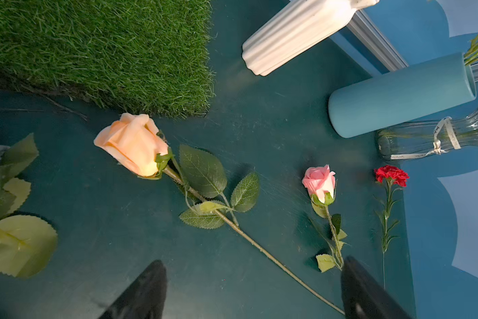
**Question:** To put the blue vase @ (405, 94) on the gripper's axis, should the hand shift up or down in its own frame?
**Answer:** Down.

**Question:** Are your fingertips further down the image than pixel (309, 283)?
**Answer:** No.

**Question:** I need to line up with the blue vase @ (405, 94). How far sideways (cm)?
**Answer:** Right 24.0 centimetres.

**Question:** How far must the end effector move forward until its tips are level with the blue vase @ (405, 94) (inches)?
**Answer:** 11.1 inches.

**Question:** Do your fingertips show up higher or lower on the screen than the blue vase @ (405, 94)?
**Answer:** Lower.

